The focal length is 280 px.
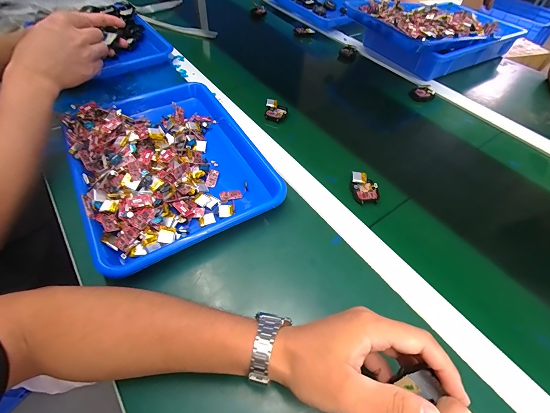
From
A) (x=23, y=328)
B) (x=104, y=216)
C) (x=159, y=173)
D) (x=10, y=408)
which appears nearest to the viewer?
(x=23, y=328)

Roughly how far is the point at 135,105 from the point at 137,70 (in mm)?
134

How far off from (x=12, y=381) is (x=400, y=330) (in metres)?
0.32

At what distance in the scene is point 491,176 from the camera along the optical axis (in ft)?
2.16

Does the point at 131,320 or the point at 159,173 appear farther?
the point at 159,173

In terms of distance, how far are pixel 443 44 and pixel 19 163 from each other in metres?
0.77

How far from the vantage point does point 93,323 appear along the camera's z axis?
0.773ft

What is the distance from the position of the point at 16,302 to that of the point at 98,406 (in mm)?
932

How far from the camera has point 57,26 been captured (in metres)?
0.38

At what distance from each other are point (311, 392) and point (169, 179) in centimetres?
30.6

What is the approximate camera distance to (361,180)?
42.8cm

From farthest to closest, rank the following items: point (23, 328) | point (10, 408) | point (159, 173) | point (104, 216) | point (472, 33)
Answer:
1. point (10, 408)
2. point (472, 33)
3. point (159, 173)
4. point (104, 216)
5. point (23, 328)

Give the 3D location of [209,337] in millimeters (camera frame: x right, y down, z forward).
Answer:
(-55, 109, 232)

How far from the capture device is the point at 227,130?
491 millimetres

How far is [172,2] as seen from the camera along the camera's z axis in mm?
802

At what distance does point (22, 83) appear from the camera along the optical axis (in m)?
0.36

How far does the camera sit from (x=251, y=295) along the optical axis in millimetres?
331

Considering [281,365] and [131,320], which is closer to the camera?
[281,365]

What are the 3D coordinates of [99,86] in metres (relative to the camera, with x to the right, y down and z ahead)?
(-0.343, -0.234, 0.543)

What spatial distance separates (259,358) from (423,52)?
66.5 cm

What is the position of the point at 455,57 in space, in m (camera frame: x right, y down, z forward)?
(0.386, -0.318, 0.593)

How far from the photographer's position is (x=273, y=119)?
1.698 feet

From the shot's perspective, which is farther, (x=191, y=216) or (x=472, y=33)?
(x=472, y=33)
